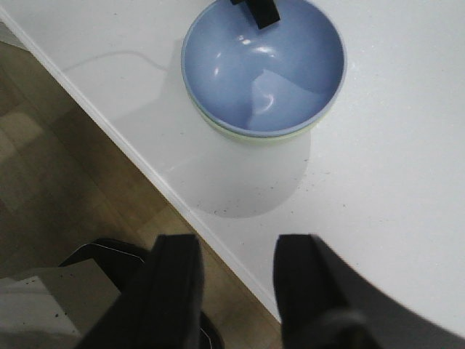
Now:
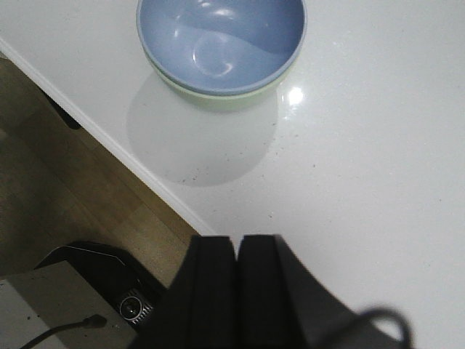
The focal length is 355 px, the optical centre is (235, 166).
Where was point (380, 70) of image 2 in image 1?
[416, 112]
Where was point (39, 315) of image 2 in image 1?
[66, 313]
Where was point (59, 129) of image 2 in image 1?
[92, 128]
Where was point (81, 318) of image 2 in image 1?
hidden
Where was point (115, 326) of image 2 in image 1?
hidden
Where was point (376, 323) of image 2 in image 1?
out of view
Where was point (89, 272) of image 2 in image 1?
[113, 270]
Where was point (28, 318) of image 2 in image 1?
[56, 315]
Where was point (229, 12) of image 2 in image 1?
[268, 50]
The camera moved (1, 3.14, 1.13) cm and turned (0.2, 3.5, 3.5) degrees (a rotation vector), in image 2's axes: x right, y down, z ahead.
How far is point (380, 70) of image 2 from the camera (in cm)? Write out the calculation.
In image 1: (416, 112)
Lens distortion: small
With the camera's turn undone = (416, 112) rotated by (-0.2, -3.5, -3.5) degrees = (386, 105)
Shift in y = 105 - 70 = 35 px
Pixels from centre = 105 - 166 = -61 px
Depth = (focal length * move down - pixels from centre * move ahead) / shift = (355 * 3.14 - (-61) * 1.13) / 35 = (1114.7 - (-68.93)) / 35 = 1183.63 / 35 = 33.8 cm
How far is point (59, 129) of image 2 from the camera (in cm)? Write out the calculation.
In image 1: (92, 128)
Lens distortion: small
With the camera's turn undone = (92, 128) rotated by (-0.2, -3.5, -3.5) degrees = (64, 138)
Shift in y = 138 - 129 = 9 px, too small to triangulate
Estimated depth ≈ 122.6 cm
